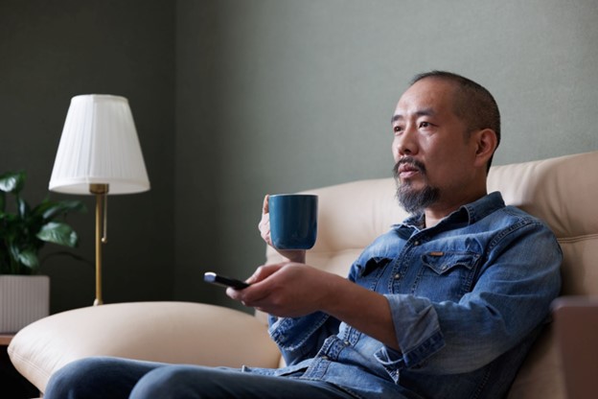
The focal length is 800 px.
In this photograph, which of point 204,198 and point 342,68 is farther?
point 204,198

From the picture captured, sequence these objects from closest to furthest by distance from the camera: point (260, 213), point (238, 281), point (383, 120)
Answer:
1. point (238, 281)
2. point (383, 120)
3. point (260, 213)

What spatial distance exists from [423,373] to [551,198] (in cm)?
44

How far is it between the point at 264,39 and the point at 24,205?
3.38ft

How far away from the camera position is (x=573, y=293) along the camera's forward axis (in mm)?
1349

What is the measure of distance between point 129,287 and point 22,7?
1189 mm

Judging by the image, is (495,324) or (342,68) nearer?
(495,324)

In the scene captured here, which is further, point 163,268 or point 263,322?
point 163,268

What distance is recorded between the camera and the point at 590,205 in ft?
4.57

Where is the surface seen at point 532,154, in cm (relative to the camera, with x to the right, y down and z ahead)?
(55, -10, 187)

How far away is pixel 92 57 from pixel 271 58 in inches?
32.6

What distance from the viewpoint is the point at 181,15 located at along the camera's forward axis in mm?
3428

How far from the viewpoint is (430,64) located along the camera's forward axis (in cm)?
217

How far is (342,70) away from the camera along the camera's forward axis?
8.29 feet

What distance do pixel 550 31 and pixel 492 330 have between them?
93 centimetres

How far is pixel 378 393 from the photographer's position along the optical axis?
1217 millimetres

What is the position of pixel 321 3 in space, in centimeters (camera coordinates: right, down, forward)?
(7, -65, 263)

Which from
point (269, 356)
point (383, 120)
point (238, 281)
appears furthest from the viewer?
point (383, 120)

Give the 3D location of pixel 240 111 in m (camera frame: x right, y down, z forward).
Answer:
(-0.22, -0.33, 3.03)

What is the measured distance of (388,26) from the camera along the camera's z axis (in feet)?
7.68

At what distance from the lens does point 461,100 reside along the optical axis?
1.51 metres

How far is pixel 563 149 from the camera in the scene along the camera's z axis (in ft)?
5.86

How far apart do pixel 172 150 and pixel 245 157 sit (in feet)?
1.81
